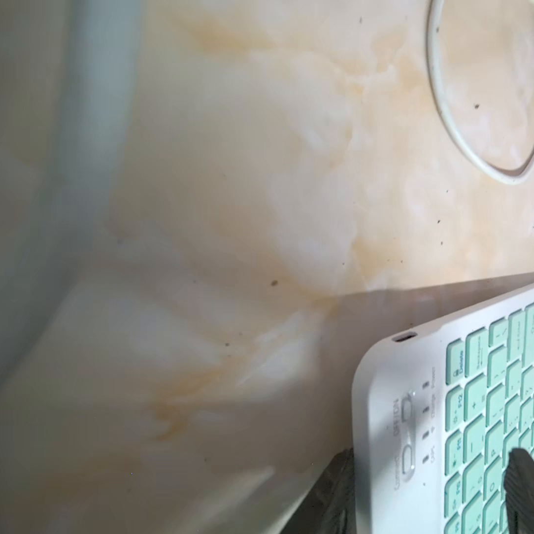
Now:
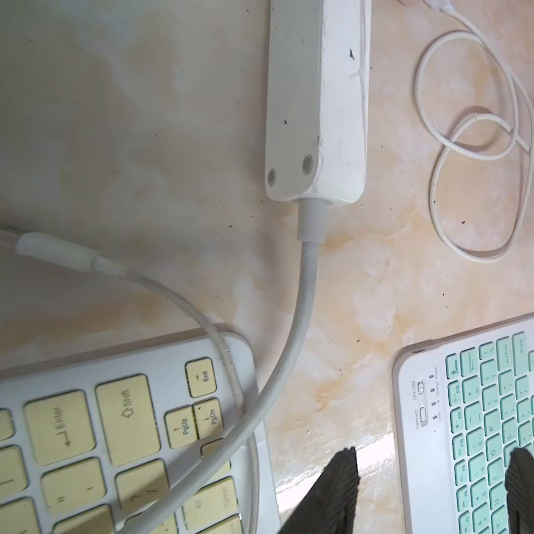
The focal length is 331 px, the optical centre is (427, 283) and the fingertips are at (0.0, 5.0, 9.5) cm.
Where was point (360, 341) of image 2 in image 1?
[280, 285]
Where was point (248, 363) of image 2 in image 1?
out of view
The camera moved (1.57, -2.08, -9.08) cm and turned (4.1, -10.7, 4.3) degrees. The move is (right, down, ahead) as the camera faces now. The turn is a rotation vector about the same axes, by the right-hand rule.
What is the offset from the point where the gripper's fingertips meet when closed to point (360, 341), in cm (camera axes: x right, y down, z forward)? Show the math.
In image 1: (280, 285)
Lens distortion: small, but non-square pixels can throw off triangulation
Estimated depth ≈ 18.0 cm
Right of the camera ≈ -3.7 cm
Down from the camera ≈ 2.9 cm
Offset = (right, down, depth) − fingertips = (-3.7, 2.9, 18.0) − (0.0, 5.0, 9.5) = (-3.7, -2.1, 8.5) cm
Between the fingers? no
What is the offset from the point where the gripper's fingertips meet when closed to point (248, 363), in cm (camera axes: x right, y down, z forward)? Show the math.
In image 1: out of view, so can't triangulate
Estimated depth ≈ 14.6 cm
Right of the camera ≈ -7.9 cm
Down from the camera ≈ 3.3 cm
Offset = (right, down, depth) − fingertips = (-7.9, 3.3, 14.6) − (0.0, 5.0, 9.5) = (-7.9, -1.7, 5.1) cm
Between the fingers? no
